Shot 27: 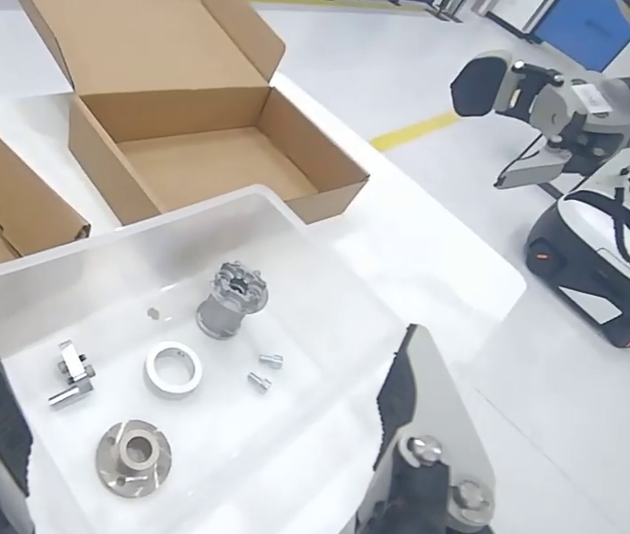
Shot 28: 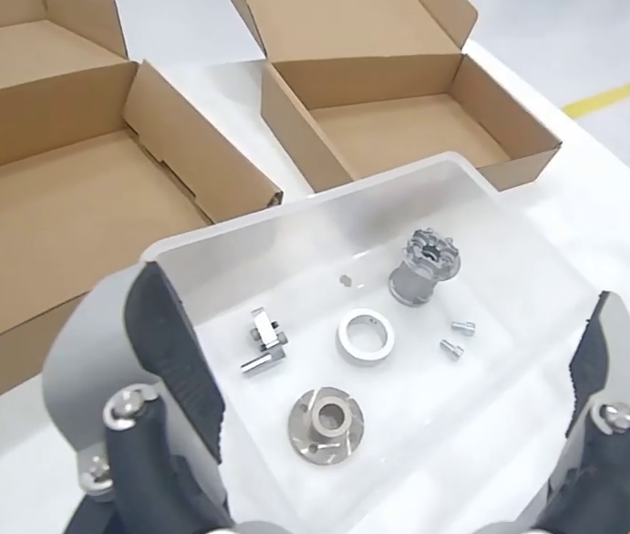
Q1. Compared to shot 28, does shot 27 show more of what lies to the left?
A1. No.

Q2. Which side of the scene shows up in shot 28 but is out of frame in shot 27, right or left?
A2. Left.

